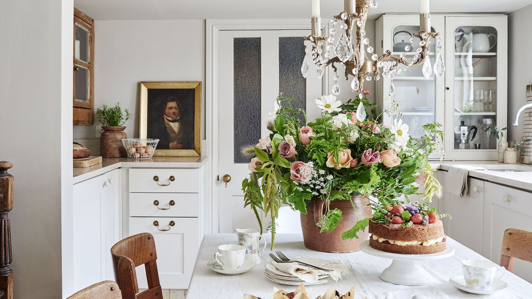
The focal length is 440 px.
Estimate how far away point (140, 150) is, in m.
3.477
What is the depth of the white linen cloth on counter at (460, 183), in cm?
314.3
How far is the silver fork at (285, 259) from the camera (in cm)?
137.7
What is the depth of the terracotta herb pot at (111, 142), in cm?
363.1
